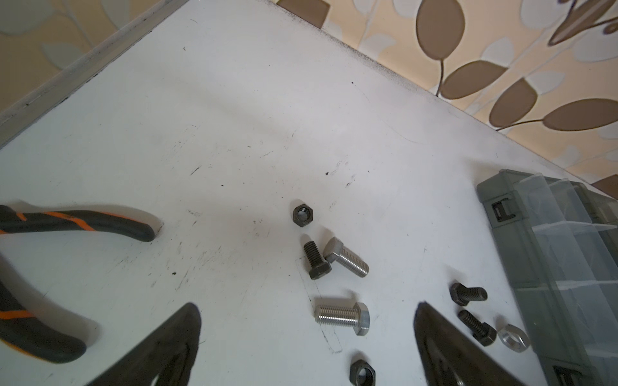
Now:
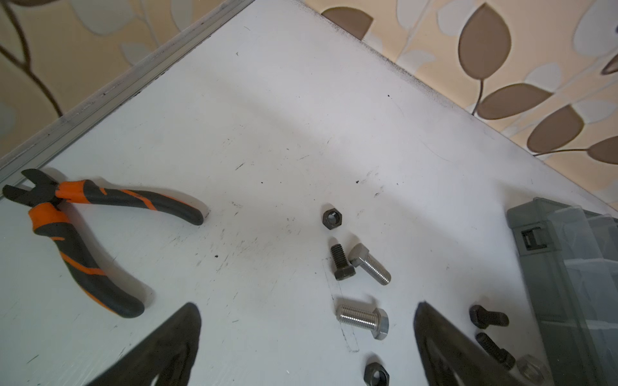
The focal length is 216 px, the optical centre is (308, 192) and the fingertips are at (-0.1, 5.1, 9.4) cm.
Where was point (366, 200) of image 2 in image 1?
[337, 191]
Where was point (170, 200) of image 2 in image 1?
[112, 218]
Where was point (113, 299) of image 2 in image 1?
[42, 345]
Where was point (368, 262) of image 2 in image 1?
[343, 256]
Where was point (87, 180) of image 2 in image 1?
[1, 206]
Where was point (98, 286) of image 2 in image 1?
[20, 332]
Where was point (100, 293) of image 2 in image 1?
[24, 341]
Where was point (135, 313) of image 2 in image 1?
[73, 355]
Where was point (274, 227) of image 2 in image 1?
[239, 232]
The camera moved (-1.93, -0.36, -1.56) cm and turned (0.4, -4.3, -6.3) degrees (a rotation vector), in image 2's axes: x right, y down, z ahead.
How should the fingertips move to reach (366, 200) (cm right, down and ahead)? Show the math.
Match in image 1: (337, 191)
Lens distortion: small
Corrected for the turn = (337, 191) rotated by (-0.4, 4.3, 6.3) degrees = (354, 197)
Shift in x = 354 - 366 = -12 px
Pixels from centre = 354 - 308 = 46 px
Depth = (focal length * move right - pixels from centre * move ahead) / shift = (216 * (-1.93) - 46 * (-1.56)) / (-12) = (-416.88 - (-71.76)) / (-12) = -345.12 / (-12) = 28.8 cm
Right of the camera ≈ 7.7 cm
Down from the camera ≈ 0.9 cm
Offset = (right, down, depth) - fingertips = (7.7, 0.9, 28.8) - (-0.1, 5.1, 9.4) = (7.8, -4.2, 19.4) cm
Is that point where the fingertips would close? no
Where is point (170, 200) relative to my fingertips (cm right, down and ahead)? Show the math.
Match in image 1: (112, 218)
Lens distortion: small
Corrected for the turn = (112, 218) rotated by (-0.4, 4.3, 6.3) degrees = (138, 198)
Shift in x = 138 - 170 = -32 px
Pixels from centre = 138 - 308 = -170 px
Depth = (focal length * move right - pixels from centre * move ahead) / shift = (216 * (-1.93) - (-170) * (-1.56)) / (-32) = (-416.88 - 265.2) / (-32) = -682.08 / (-32) = 21.3 cm
Right of the camera = (x - centre x) * depth / focal length = (170 - 308) * 21.3 / 216 = -13.6 cm
Down from the camera = (y - centre y) * depth / focal length = (200 - 192) * 21.3 / 216 = 0.8 cm
Offset = (right, down, depth) - fingertips = (-13.6, 0.8, 21.3) - (-0.1, 5.1, 9.4) = (-13.5, -4.3, 11.9) cm
Is that point where the fingertips would close? no
